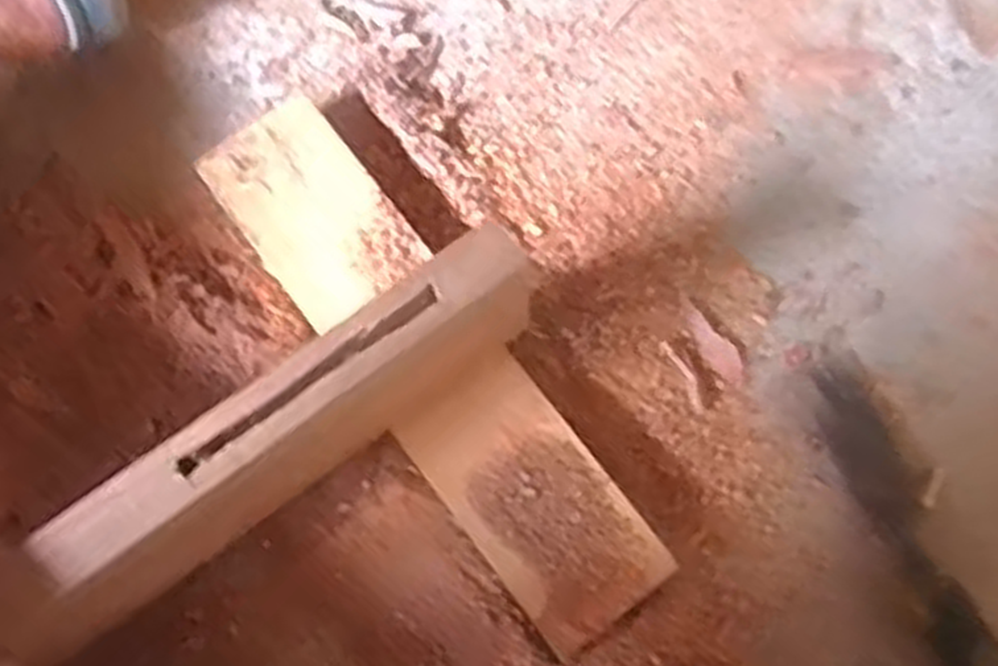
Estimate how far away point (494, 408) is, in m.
0.581
